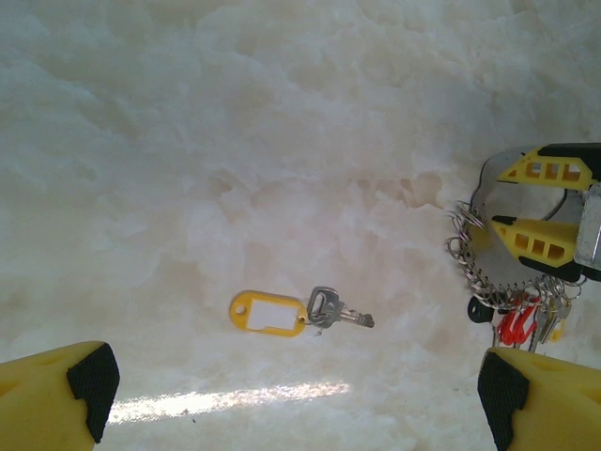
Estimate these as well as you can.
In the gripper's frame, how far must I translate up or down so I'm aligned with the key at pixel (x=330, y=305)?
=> Down 0.077 metres
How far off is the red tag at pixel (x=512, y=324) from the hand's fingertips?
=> 0.286 metres
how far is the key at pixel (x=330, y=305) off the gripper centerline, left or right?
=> Right 0.021 metres
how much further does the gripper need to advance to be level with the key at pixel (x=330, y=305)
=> 0.123 metres
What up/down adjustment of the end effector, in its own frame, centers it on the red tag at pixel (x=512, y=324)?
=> Down 0.136 metres
